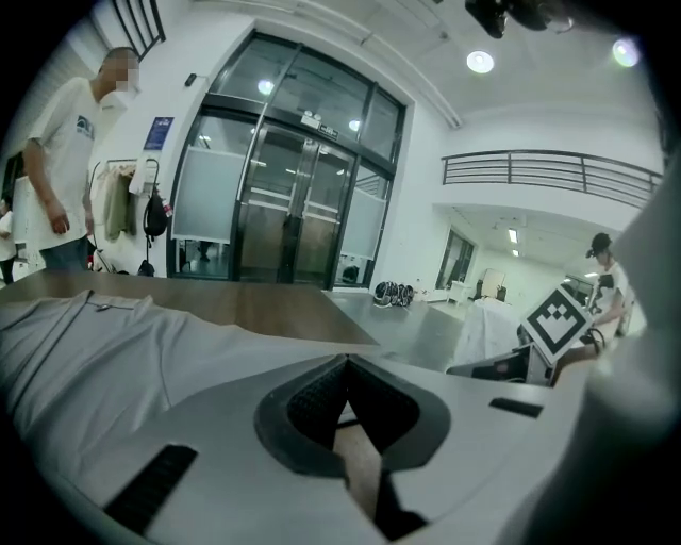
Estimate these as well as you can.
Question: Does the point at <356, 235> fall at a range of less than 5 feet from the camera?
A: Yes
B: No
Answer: B

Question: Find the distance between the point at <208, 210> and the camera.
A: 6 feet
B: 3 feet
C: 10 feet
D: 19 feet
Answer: A

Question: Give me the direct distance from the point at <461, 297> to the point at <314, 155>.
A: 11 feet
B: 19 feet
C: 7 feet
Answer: B

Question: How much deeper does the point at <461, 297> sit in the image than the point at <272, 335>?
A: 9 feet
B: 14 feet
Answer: B

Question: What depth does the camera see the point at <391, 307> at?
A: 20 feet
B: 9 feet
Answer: B

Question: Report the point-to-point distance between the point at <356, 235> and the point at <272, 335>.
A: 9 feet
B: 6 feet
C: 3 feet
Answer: A

